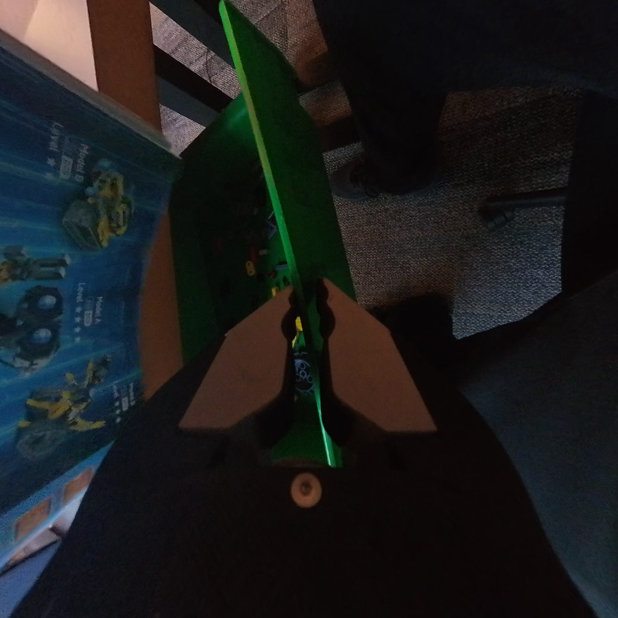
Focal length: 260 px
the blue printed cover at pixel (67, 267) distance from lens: 0.099 m
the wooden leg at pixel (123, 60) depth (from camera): 0.141 m
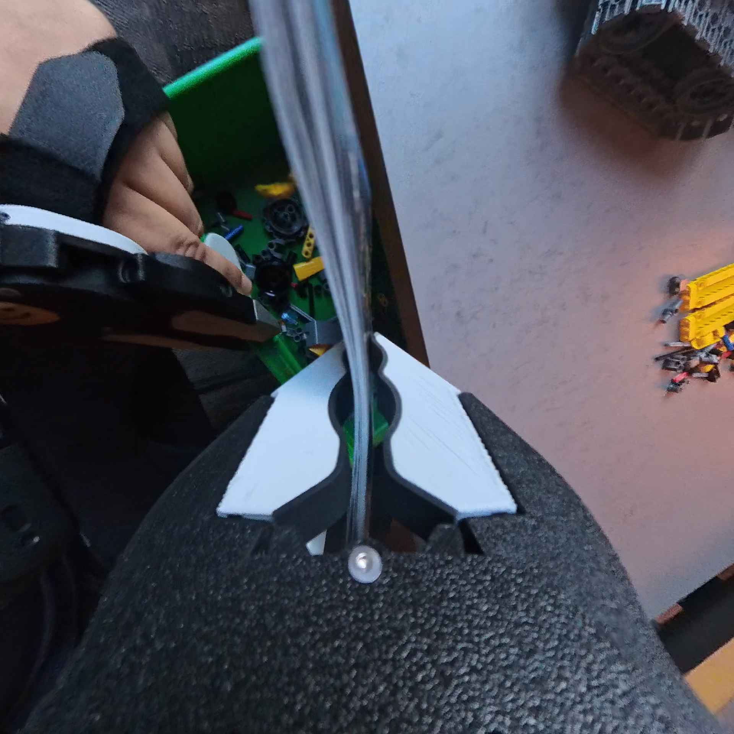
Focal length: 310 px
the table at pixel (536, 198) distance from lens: 0.207 m
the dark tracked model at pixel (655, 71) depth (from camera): 0.199 m
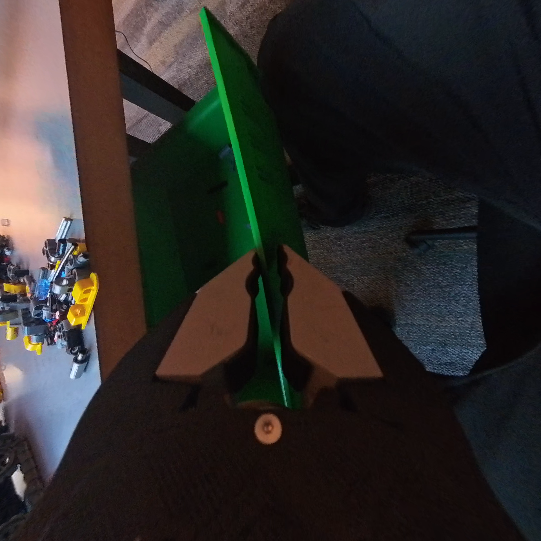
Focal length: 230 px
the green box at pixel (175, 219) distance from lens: 0.270 m
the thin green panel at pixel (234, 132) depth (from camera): 0.125 m
